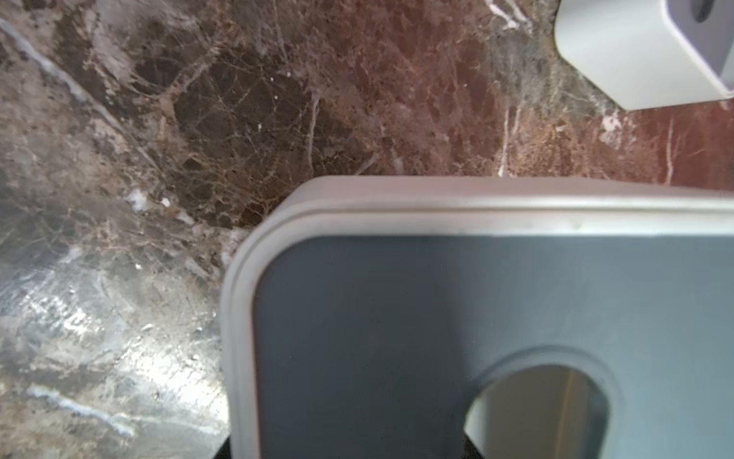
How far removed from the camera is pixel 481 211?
0.063m

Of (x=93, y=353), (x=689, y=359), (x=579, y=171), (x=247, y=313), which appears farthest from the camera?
(x=579, y=171)

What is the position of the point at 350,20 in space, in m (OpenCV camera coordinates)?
(-0.009, -0.099, 0.168)

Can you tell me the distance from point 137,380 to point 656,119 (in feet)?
1.417

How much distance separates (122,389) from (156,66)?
0.442ft

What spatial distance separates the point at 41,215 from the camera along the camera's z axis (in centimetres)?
12.0

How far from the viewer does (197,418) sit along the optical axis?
0.158 meters

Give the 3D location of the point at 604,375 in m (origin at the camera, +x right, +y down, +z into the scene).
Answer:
(0.050, 0.029, 0.072)

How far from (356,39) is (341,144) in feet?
0.165

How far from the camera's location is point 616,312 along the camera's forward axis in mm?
69

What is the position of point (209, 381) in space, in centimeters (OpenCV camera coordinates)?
(-8.0, 7.2, 15.9)

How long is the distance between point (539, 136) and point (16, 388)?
31.8 cm

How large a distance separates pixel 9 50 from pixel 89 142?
3.6 cm

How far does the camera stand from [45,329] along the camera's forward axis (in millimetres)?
125

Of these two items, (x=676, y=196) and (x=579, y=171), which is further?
(x=579, y=171)

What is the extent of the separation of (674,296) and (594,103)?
25.1 centimetres

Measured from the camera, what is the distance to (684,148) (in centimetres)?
34.4

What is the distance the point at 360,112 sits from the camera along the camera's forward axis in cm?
17.7

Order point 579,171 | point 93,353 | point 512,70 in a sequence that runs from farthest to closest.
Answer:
point 579,171 → point 512,70 → point 93,353

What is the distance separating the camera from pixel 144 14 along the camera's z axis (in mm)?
128

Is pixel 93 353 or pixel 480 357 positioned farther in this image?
pixel 93 353

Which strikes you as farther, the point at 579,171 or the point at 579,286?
the point at 579,171

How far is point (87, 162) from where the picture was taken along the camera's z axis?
4.91 inches
